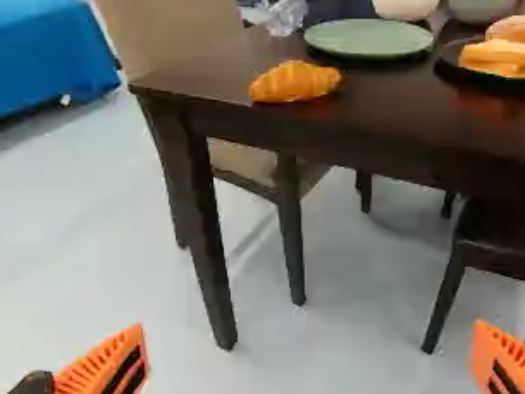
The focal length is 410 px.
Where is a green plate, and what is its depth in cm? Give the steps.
Pixel: (367, 40)
Endpoints: (307, 39), (432, 39)
Apparent span = 432 - 307 = 125 px
Real span ~ 24.7 cm
Distance from the camera = focal length * real span / apparent span = 410 * 24.7 / 125 = 81.0 cm
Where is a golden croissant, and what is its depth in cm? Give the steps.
Pixel: (295, 83)
Endpoints: (252, 82), (341, 82)
Apparent span = 341 - 252 = 89 px
Real span ~ 13.2 cm
Distance from the camera = focal length * real span / apparent span = 410 * 13.2 / 89 = 60.8 cm
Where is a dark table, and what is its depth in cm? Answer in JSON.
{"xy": [429, 135], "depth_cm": 51.5}
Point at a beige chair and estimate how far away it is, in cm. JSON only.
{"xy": [174, 19], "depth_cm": 111.5}
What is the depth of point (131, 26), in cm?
101.7
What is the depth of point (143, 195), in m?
1.633
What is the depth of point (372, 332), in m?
1.133
